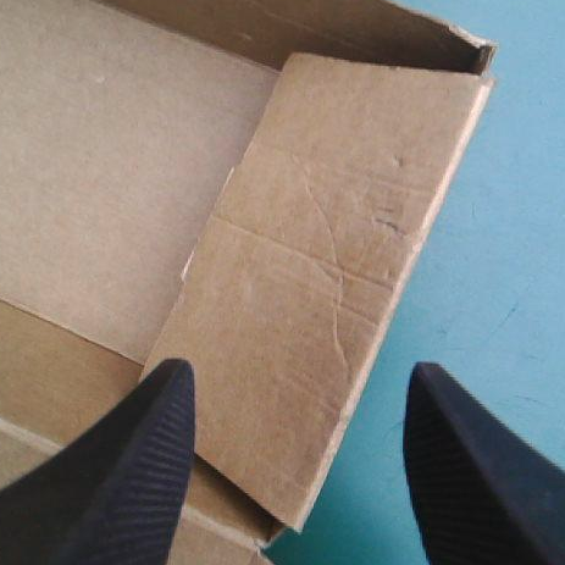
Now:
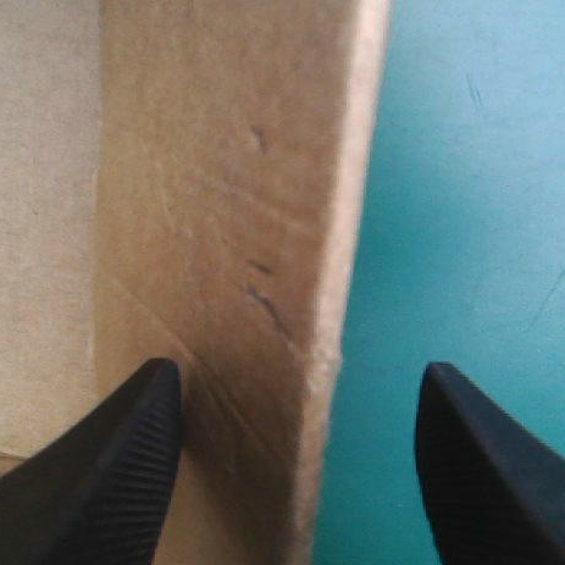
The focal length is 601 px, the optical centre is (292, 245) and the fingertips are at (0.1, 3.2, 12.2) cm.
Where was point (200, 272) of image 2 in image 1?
[332, 215]
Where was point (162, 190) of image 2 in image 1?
[306, 179]
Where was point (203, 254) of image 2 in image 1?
[338, 207]
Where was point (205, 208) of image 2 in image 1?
[346, 187]
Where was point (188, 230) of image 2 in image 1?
[326, 197]
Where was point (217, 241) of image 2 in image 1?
[353, 201]
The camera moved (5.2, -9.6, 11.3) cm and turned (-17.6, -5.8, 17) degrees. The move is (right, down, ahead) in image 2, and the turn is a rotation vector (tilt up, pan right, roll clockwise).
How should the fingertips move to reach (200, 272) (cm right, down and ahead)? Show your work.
Same point in image 1: (332, 215)
Lens distortion: small
Without the rotation = (332, 215) rotated by (17.6, 5.8, -17) degrees = (358, 1)
Parallax in y = 1 - 272 = -271 px
Pixels from centre = 1 - 245 = -244 px
Depth = (focal length * move down - pixels from centre * move ahead) / parallax = (601 * (-9.6) - (-244) * 11.3) / (-271) = (-5769.6 - (-2757.2)) / (-271) = -3012.4 / (-271) = 11.1 cm
Right of the camera = (x - centre x) * depth / focal length = (200 - 292) * 11.1 / 601 = -1.7 cm
Down from the camera = (y - centre y) * depth / focal length = (272 - 245) * 11.1 / 601 = 0.5 cm
Offset = (right, down, depth) - fingertips = (-1.7, 0.5, 11.1) - (0.1, 3.2, 12.2) = (-1.8, -2.7, -1.1) cm
Would closing now pinch that exact spot? no
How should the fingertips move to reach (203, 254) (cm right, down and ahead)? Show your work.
Same point in image 1: (338, 207)
Lens distortion: small
Without the rotation = (338, 207) rotated by (17.6, 5.8, -17) degrees = (362, -10)
Parallax in y = -10 - 254 = -264 px
Pixels from centre = -10 - 245 = -255 px
Depth = (focal length * move down - pixels from centre * move ahead) / parallax = (601 * (-9.6) - (-255) * 11.3) / (-264) = (-5769.6 - (-2881.5)) / (-264) = -2888.1 / (-264) = 10.9 cm
Right of the camera = (x - centre x) * depth / focal length = (203 - 292) * 10.9 / 601 = -1.6 cm
Down from the camera = (y - centre y) * depth / focal length = (254 - 245) * 10.9 / 601 = 0.2 cm
Offset = (right, down, depth) - fingertips = (-1.6, 0.2, 10.9) - (0.1, 3.2, 12.2) = (-1.7, -3.0, -1.3) cm
Would closing now pinch that exact spot? no
